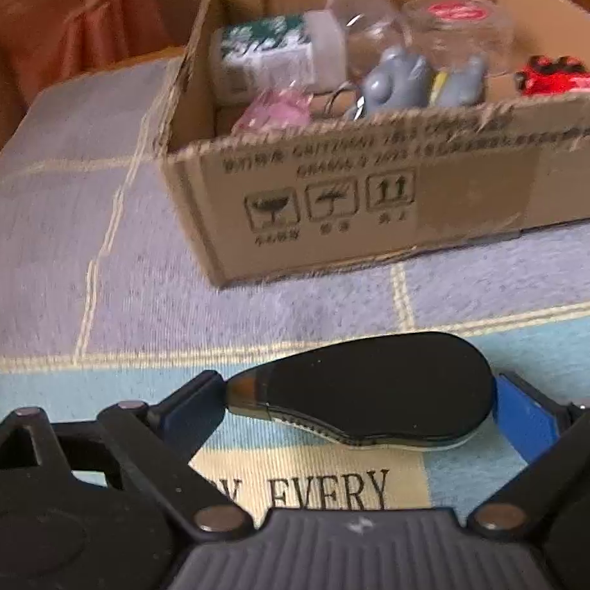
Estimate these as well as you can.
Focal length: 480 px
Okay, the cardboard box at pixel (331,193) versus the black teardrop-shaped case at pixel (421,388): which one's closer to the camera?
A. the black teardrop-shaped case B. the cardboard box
A
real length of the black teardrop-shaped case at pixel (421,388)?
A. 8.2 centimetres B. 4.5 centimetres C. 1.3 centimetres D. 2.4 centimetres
A
